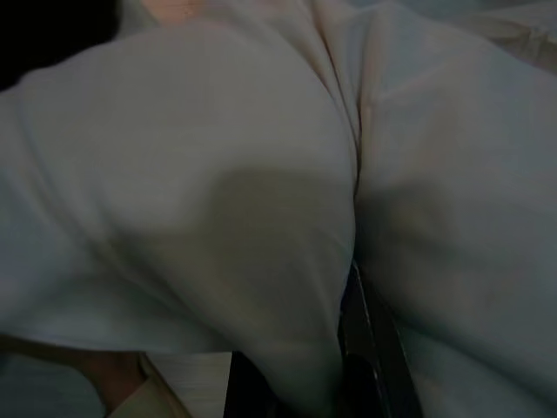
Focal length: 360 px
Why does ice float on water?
Ice is less dense than liquid water.
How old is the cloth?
I can't tell its age from a photo.
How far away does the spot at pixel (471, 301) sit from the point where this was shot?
2.9 inches.
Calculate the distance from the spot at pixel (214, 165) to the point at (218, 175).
0.1 inches.
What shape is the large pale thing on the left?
rounded and bulging
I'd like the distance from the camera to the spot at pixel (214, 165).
2.7 inches.
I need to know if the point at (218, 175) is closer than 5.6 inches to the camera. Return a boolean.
True
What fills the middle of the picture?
pale, creased fabric
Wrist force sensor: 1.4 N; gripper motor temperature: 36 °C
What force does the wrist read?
1.4 N
